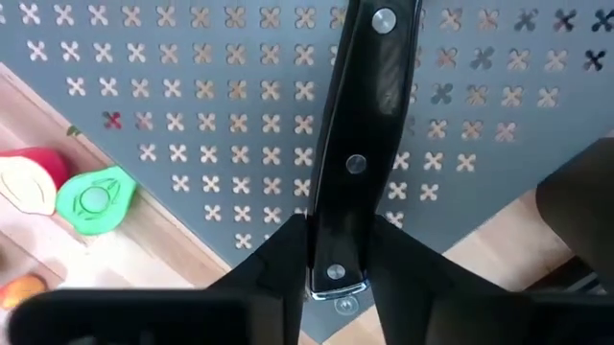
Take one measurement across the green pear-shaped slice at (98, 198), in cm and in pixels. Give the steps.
Physical size ~ 4.8 cm
Edge pixels: (76, 176), (120, 220)
Size in pixels = sqrt((120 - 76)**2 + (220 - 176)**2) = 62 px
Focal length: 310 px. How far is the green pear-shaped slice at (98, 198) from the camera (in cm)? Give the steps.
Depth = focal length * physical size / size in pixels = 310 * 4.8 / 62 = 24.0 cm
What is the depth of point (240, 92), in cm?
10.4
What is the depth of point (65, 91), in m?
0.108
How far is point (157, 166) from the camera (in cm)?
11.3
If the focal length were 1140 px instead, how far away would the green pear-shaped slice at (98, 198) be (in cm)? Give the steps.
Depth = focal length * physical size / size in pixels = 1140 * 4.8 / 62 = 88.3 cm
